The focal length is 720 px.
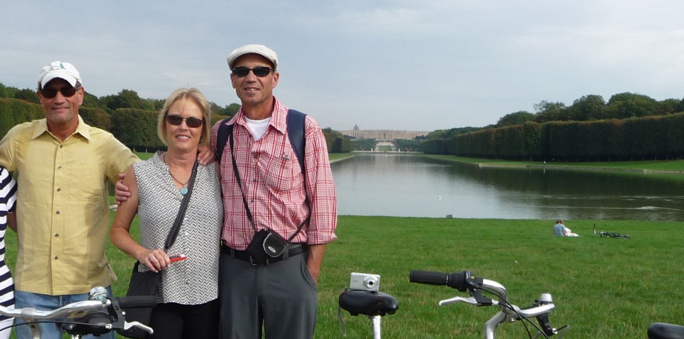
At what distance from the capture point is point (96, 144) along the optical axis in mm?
3946

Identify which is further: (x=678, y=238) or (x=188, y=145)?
(x=678, y=238)

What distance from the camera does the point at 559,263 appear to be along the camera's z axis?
13.5 m

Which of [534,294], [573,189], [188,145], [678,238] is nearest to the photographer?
[188,145]

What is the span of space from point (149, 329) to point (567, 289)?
28.3ft

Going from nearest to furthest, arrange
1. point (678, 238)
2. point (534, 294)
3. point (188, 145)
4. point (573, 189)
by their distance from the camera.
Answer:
point (188, 145) → point (534, 294) → point (678, 238) → point (573, 189)

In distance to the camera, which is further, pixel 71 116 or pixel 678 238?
pixel 678 238

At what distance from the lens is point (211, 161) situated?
3.98 meters

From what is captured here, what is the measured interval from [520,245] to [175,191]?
14547 millimetres

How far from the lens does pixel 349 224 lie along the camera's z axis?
2273 centimetres

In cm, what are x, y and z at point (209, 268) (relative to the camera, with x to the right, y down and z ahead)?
(-70, 53, 378)

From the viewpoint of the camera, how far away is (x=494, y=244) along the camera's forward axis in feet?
56.7

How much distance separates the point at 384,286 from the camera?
399 inches

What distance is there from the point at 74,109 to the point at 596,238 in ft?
56.9

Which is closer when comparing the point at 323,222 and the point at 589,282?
the point at 323,222

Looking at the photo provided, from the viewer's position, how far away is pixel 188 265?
371cm

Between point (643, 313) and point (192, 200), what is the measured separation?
248 inches

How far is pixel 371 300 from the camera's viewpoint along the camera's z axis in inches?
119

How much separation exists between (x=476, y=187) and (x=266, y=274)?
53611 millimetres

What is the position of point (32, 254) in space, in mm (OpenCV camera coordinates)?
(-1629, 447, 3710)

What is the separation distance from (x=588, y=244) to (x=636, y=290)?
7.20m

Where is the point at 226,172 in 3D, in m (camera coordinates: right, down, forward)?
(-0.63, 0.01, 3.93)

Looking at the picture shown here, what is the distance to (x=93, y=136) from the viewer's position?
3.97m
